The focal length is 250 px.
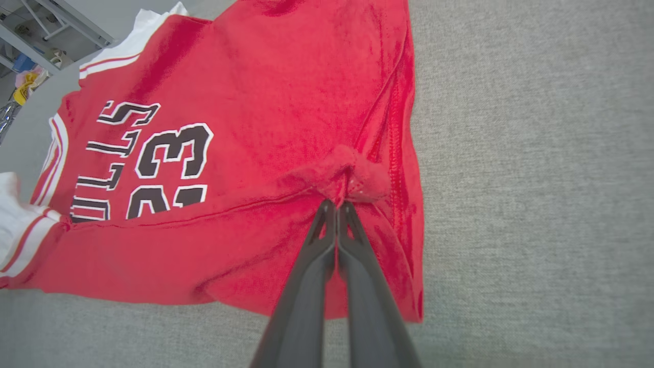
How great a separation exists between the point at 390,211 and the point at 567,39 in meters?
0.140

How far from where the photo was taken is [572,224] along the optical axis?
108mm

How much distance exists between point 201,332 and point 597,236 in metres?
0.215

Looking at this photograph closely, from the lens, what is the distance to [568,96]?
0.407 feet

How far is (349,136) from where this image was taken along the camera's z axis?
0.153m

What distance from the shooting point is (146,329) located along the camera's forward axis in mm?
169

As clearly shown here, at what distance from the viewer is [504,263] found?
4.44 inches

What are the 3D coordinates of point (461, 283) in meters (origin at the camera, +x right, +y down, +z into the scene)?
(0.063, 0.048, 0.116)

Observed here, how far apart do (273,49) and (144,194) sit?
0.509 feet

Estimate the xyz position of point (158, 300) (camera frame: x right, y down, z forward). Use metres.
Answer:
(-0.112, 0.079, 0.163)

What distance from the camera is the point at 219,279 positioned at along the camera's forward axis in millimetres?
150

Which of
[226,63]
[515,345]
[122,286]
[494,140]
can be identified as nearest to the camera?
[515,345]

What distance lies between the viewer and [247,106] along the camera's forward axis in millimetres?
188

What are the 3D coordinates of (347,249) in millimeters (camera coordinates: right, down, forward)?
(6, 21, 78)

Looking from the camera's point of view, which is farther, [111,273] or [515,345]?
[111,273]

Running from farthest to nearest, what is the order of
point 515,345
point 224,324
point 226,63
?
point 226,63 > point 224,324 > point 515,345

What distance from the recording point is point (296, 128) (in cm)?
16.8

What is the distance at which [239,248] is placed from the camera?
5.82 inches

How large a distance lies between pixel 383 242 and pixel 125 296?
0.609 ft

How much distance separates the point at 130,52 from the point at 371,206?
1.128 ft

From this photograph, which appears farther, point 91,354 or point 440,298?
point 91,354

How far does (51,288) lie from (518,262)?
341 mm

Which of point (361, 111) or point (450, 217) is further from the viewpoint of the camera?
point (361, 111)
